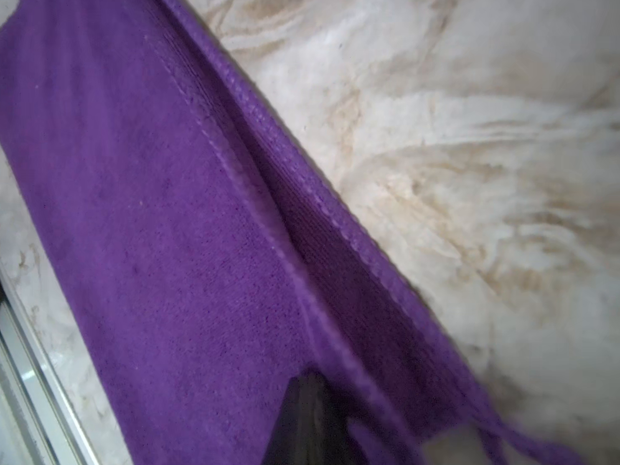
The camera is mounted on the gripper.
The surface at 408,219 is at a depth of 84 mm.
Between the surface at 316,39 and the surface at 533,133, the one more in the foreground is the surface at 533,133.
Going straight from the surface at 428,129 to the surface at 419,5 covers 33 mm.
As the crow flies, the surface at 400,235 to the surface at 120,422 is 172 mm.
